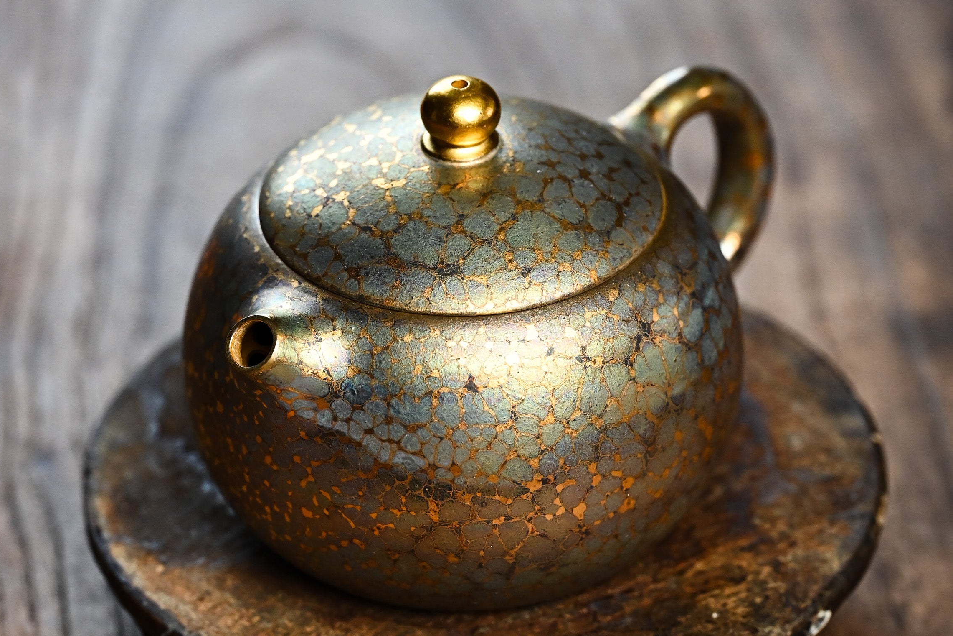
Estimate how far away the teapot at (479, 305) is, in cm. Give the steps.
Opposite edges: (182, 338), (743, 338)
Physical span ≈ 8.2 cm
Span in the image = 743 − 182 = 561 px
Focal length ≈ 4260 px
Distance from the camera = focal length × physical span / span in the image = 4260 × 8.2 / 561 = 62.3 cm
